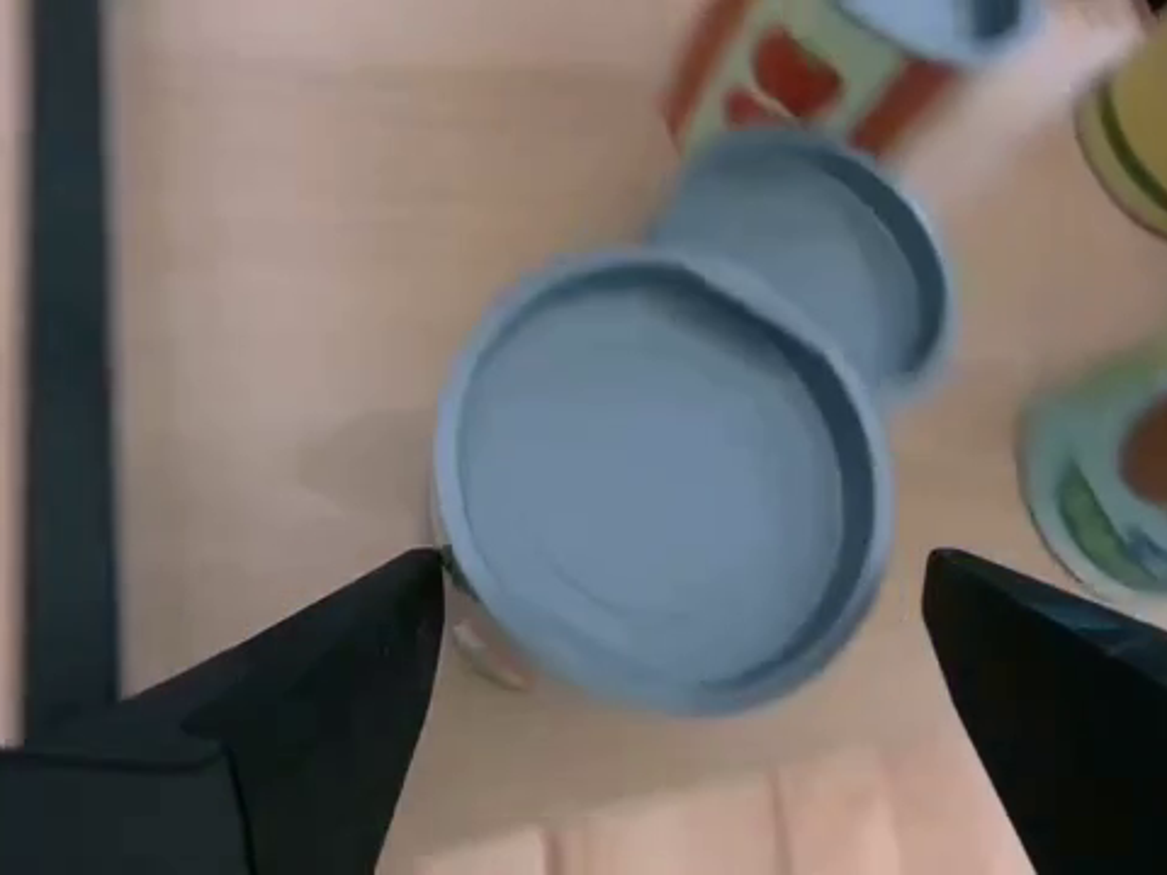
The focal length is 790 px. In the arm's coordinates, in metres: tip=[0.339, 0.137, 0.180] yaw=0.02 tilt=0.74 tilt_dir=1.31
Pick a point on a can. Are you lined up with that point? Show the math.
Can: at (664, 497)
Where the gripper would land, going straight down: (696, 575)
Error right in the picture ≈ -0.007 m
Error up in the picture ≈ 0.009 m
Picture right, in the arm's axes = (cos(yaw), sin(yaw)) = (cos(0.02), sin(0.02)) = (1.000, 0.020)
Picture up, in the arm's axes = (-sin(yaw), cos(yaw)) = (-0.020, 1.000)
Move = error right * picture right + error up * picture up = -0.007 * (1.000, 0.020) + 0.009 * (-0.020, 1.000) = (-0.007, 0.009) m
New position = tip + move = (0.339, 0.137) + (-0.007, 0.009) = (0.332, 0.146) m
Length of the move = sqrt((-0.007)^2 + 0.009^2) = 0.011 m
Lined up (within 0.02 m)? 0.011 < 0.02, so yes
